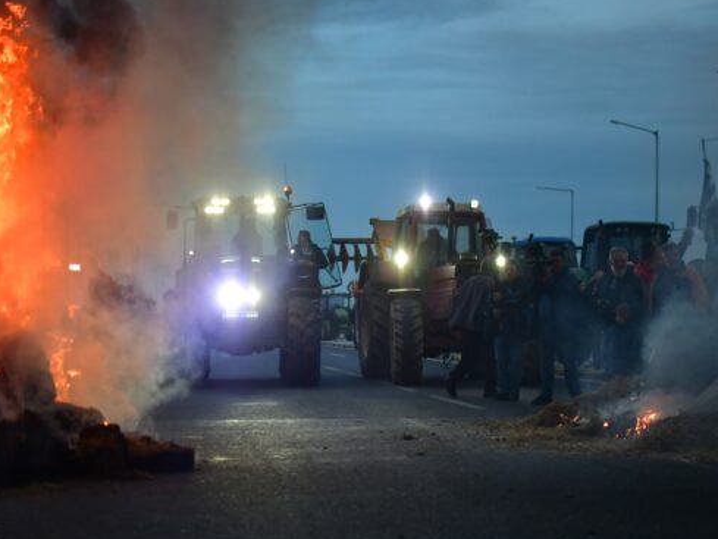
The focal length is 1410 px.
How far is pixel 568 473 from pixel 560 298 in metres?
8.27

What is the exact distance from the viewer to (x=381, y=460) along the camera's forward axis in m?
11.9

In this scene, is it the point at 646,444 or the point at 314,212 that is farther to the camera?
the point at 314,212

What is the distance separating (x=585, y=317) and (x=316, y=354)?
211 inches

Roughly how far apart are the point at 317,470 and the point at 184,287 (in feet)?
44.6

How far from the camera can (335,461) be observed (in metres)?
11.8

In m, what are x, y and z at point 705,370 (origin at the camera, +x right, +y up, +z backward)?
(3.62, -1.06, -14.73)

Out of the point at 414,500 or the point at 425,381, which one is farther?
the point at 425,381

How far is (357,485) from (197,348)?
1358 centimetres

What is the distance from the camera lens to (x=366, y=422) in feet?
51.7

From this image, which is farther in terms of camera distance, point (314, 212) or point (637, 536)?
point (314, 212)

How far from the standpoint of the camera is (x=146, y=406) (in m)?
18.2

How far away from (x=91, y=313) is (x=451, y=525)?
27.5 ft

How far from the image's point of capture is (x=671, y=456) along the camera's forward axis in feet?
40.2

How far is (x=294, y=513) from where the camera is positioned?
29.5 feet

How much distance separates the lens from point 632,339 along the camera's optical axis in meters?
17.7

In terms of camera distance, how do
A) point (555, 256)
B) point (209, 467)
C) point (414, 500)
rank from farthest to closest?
1. point (555, 256)
2. point (209, 467)
3. point (414, 500)

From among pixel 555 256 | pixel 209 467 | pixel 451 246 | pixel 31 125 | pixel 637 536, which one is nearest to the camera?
pixel 637 536

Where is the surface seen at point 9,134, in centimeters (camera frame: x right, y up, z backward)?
(-325, 126, -1307)

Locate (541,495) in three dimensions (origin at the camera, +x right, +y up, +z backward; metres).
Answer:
(1.27, -1.58, -9.83)

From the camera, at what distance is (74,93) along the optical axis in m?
14.8

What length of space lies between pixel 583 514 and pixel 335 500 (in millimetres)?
1705

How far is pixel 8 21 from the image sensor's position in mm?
14052
